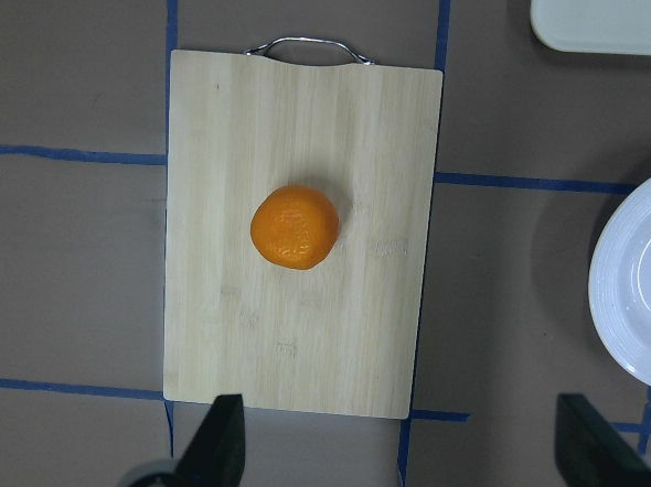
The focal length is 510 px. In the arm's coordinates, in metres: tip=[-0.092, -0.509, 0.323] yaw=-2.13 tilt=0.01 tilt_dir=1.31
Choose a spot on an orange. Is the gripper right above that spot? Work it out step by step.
Orange: pixel (295, 223)
Where the gripper would land: (375, 246)
Gap right in the picture ≈ -0.064 m
Gap up in the picture ≈ 0.032 m
Picture right, in the arm's axes = (cos(yaw), sin(yaw)) = (cos(-2.13), sin(-2.13)) = (-0.531, -0.848)
Picture up, in the arm's axes = (-sin(yaw), cos(yaw)) = (0.848, -0.531)
Move = gap right · picture right + gap up · picture up = -0.064 · (-0.531, -0.848) + 0.032 · (0.848, -0.531) = (0.061, 0.037) m
New position = tip + move = (-0.092, -0.509) + (0.061, 0.037) = (-0.031, -0.472) m
Distance to move = √(0.061² + 0.037²) = 0.071 m
Lined up (within 0.02 m)? 0.071 ≥ 0.02, so no
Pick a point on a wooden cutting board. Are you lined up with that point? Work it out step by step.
Wooden cutting board: pixel (320, 338)
Where the gripper would land: (375, 246)
Gap right in the picture ≈ -0.054 m
Gap up in the picture ≈ -0.088 m
Picture right, in the arm's axes = (cos(yaw), sin(yaw)) = (cos(-2.13), sin(-2.13)) = (-0.531, -0.848)
Picture up, in the arm's axes = (-sin(yaw), cos(yaw)) = (0.848, -0.531)
Move = gap right · picture right + gap up · picture up = -0.054 · (-0.531, -0.848) + (-0.088) · (0.848, -0.531) = (-0.046, 0.093) m
New position = tip + move = (-0.092, -0.509) + (-0.046, 0.093) = (-0.138, -0.416) m
Distance to move = √((-0.046)² + 0.093²) = 0.104 m
Lined up (within 0.02 m)? 0.104 ≥ 0.02, so no
